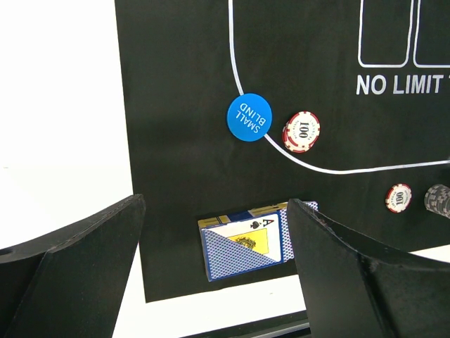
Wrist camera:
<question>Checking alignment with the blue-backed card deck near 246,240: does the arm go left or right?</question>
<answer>Going by the photo, right.</answer>
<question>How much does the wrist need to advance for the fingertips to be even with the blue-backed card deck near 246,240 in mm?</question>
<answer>Roughly 53 mm ahead of the tips.</answer>
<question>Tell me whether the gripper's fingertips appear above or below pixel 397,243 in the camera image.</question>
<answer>In the camera image, the gripper's fingertips are above pixel 397,243.</answer>
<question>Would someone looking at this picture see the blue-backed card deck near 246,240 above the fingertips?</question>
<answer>No.</answer>
